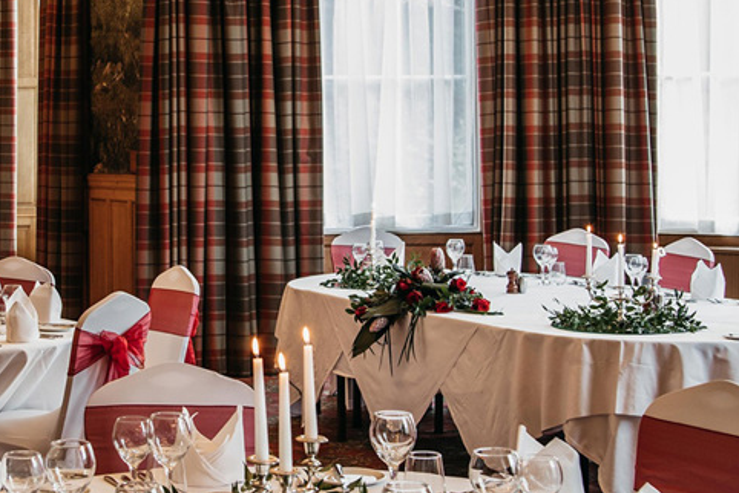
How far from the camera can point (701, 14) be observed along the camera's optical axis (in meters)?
9.18

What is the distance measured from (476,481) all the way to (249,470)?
2.06ft

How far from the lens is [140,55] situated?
895 centimetres

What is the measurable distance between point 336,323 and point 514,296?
86cm

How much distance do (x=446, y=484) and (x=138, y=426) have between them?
0.75m

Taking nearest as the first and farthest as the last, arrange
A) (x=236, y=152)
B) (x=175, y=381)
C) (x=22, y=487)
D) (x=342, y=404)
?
(x=22, y=487) < (x=175, y=381) < (x=342, y=404) < (x=236, y=152)

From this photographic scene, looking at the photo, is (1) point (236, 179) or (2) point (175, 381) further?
(1) point (236, 179)

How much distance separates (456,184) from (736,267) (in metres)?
1.98

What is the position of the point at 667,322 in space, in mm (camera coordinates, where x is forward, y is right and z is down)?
(5378, 1181, 300)

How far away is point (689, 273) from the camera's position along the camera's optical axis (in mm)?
7216

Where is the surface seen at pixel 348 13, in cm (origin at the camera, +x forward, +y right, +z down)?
(941, -15, -167)

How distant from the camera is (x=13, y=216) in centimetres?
1058

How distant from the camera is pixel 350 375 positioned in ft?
21.4

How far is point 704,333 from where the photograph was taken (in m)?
5.31

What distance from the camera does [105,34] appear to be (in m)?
9.40

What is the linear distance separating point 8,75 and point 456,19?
3769 millimetres

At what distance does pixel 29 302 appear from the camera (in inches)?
215

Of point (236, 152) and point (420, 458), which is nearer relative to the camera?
point (420, 458)

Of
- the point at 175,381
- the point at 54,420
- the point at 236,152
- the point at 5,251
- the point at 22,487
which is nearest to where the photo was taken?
the point at 22,487

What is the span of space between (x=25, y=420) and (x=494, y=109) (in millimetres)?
4875

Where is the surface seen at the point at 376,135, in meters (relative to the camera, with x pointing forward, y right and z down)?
(9.46, 0.05, -0.80)

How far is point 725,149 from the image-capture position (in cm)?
918

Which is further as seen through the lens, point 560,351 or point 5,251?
point 5,251
